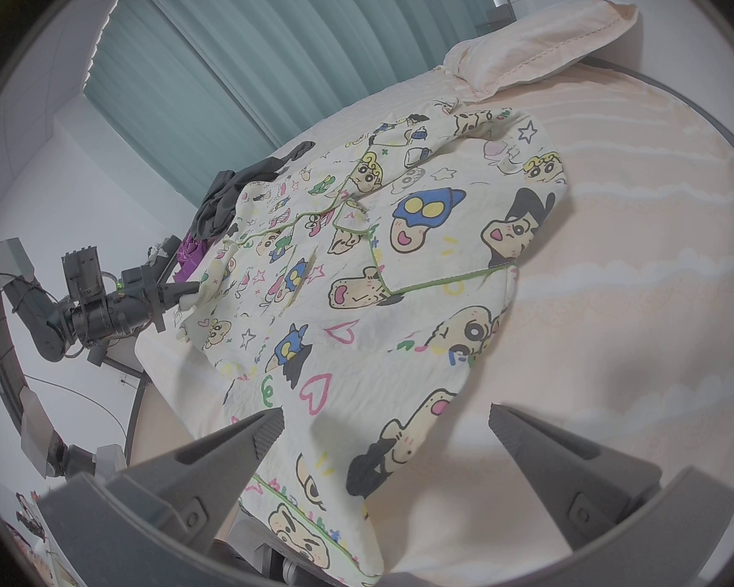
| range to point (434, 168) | 194 millimetres |
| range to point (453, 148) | 197 millimetres |
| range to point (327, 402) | 105 millimetres |
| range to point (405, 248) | 136 millimetres |
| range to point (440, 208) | 121 millimetres |
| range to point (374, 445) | 83 millimetres |
